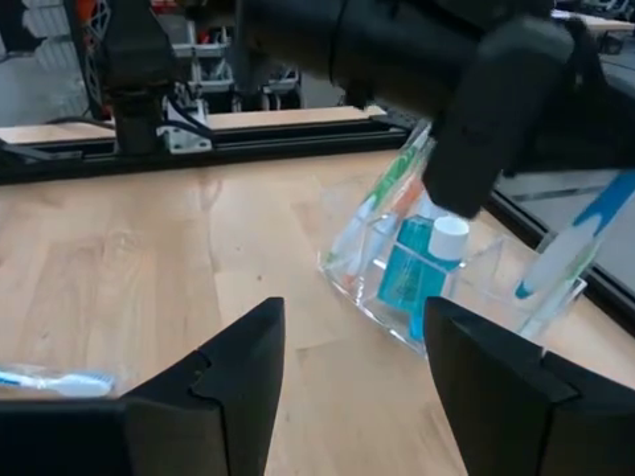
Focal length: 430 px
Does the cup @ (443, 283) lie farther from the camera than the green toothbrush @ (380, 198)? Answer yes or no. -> no
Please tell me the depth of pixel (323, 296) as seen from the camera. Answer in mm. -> about 350 mm
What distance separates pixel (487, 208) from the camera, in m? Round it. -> about 0.48 m
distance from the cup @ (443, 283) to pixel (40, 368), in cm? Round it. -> about 27 cm
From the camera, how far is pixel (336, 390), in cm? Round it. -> about 28 cm
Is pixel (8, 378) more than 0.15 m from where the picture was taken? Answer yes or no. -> yes
